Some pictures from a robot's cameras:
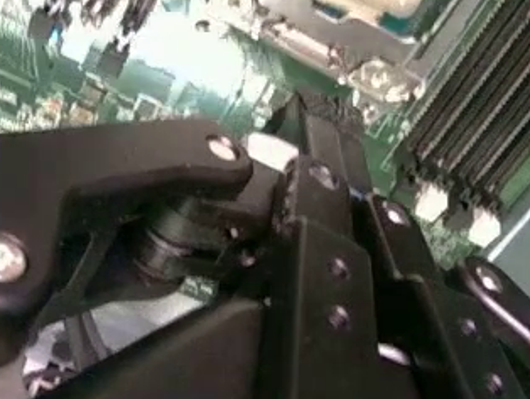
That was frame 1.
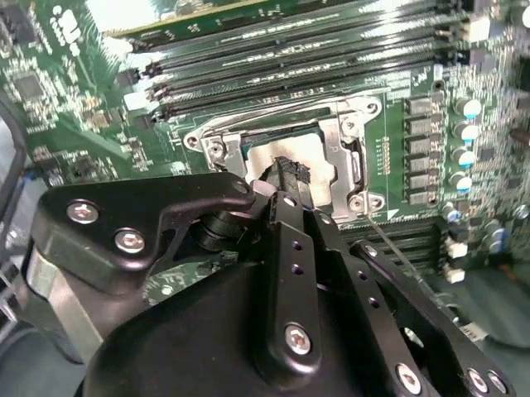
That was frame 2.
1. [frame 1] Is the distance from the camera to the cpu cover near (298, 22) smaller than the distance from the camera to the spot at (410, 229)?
No
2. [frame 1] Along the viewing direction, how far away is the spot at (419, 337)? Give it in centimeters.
9.5 cm
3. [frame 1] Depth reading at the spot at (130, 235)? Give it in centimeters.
10.9 cm
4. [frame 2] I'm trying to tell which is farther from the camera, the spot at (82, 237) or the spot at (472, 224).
The spot at (472, 224)
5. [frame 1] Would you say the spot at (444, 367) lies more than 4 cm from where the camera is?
Yes
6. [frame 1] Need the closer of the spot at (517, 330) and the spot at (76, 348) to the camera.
The spot at (517, 330)
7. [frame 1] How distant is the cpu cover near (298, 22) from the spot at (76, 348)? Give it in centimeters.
11.7 cm
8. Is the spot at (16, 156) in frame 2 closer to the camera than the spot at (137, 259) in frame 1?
No
